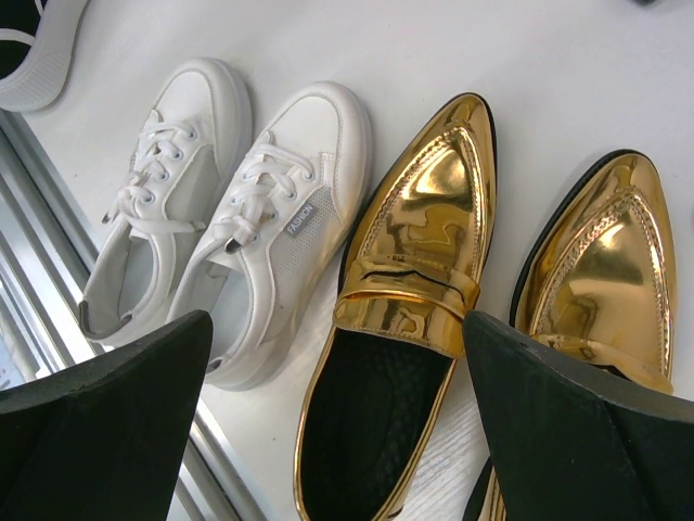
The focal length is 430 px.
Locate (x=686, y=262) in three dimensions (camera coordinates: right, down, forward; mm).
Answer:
(226, -1, 279)

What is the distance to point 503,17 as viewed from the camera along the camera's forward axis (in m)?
0.327

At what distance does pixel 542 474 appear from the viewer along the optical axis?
0.092 meters

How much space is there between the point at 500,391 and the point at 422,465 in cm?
21.2

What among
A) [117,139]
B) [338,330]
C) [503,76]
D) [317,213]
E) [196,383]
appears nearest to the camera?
[196,383]

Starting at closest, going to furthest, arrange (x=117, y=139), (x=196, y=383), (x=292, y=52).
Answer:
(x=196, y=383), (x=292, y=52), (x=117, y=139)

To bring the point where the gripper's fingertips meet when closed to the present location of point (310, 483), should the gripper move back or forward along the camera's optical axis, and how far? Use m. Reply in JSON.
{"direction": "forward", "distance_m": 0.080}

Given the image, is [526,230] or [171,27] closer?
[526,230]

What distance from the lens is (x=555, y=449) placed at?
87 millimetres

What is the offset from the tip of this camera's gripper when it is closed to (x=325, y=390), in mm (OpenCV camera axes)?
(-9, 54, 102)

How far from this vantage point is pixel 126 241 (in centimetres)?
31.0

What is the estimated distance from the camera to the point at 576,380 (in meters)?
0.088

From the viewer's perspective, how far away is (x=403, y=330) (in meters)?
0.230

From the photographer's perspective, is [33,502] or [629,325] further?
[629,325]

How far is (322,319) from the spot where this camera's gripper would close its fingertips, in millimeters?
181

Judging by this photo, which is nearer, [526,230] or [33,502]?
[33,502]

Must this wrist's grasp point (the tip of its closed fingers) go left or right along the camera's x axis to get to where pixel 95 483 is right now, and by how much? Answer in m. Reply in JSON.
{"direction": "left", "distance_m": 0.044}

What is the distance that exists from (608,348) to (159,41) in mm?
441

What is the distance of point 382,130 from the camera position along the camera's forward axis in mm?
337

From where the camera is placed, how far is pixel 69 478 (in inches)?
2.87

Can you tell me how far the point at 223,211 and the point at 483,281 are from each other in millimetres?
188

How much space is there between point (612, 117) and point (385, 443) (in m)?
0.276

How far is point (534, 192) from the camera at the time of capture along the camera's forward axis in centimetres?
30.6

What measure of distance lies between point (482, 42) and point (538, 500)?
331mm

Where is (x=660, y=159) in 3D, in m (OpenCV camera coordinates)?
(0.218, -0.073, 0.291)

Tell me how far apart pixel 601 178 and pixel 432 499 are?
24.1cm

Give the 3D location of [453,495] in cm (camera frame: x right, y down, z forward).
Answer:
(7.4, 16.1, 29.2)
